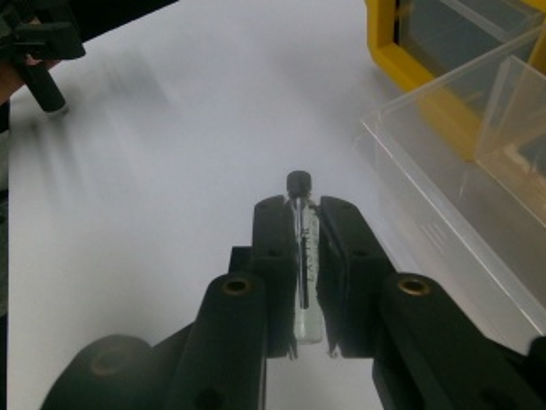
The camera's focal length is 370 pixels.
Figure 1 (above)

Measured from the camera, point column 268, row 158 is 289 millimetres away.
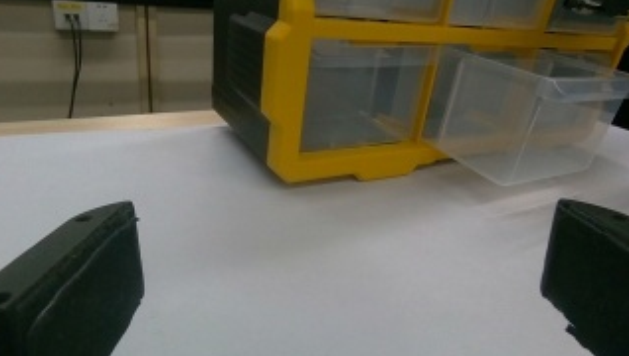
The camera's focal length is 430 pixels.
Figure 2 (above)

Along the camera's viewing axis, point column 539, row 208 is 348 millimetres out.
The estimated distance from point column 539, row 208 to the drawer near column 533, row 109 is 96 millimetres.
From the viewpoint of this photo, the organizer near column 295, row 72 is 276 millimetres away.
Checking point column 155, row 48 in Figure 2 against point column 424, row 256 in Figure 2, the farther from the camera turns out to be point column 155, row 48 in Figure 2.
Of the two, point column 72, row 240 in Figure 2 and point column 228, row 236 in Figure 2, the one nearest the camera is point column 72, row 240 in Figure 2.
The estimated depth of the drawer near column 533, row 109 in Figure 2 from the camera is 291 millimetres.
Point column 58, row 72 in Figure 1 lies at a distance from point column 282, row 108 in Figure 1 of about 287 millimetres.
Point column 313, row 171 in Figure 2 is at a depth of 317 millimetres.
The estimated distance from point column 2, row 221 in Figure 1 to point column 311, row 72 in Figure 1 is 1311 millimetres.
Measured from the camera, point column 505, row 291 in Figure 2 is 244 millimetres away.
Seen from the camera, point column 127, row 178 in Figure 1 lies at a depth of 311 millimetres.
